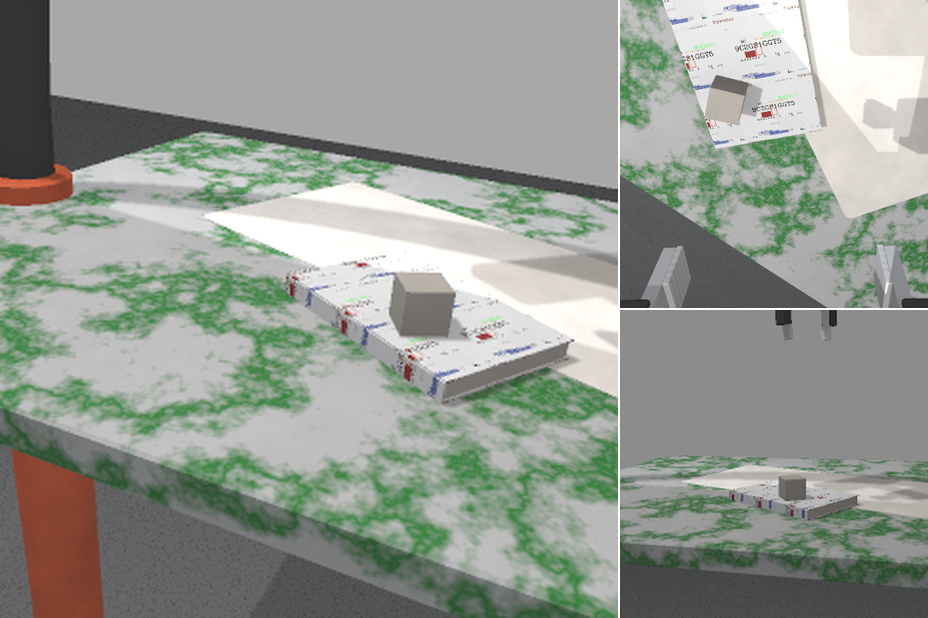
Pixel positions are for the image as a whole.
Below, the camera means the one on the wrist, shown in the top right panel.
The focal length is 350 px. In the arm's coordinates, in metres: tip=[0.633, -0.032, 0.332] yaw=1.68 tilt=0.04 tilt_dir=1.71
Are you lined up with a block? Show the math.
Block: at (726, 99)
Where the gripper would land: (786, 57)
Gap right in the image ≈ -0.054 m
Gap up in the image ≈ -0.028 m
Image right, in the arm's axes = (cos(yaw), sin(yaw)) = (cos(1.68), sin(1.68)) = (-0.109, 0.994)
Image up, in the arm's axes = (-sin(yaw), cos(yaw)) = (-0.994, -0.109)
Move = gap right · image right + gap up · image up = -0.054 · (-0.109, 0.994) + (-0.028) · (-0.994, -0.109) = (0.034, -0.051) m
Goal = tip + move = (0.633, -0.032) + (0.034, -0.051) = (0.667, -0.083) m
Length of the move = √(0.034² + (-0.051)²) = 0.061 m
Lined up (within 0.02 m)? 0.061 ≥ 0.02, so no
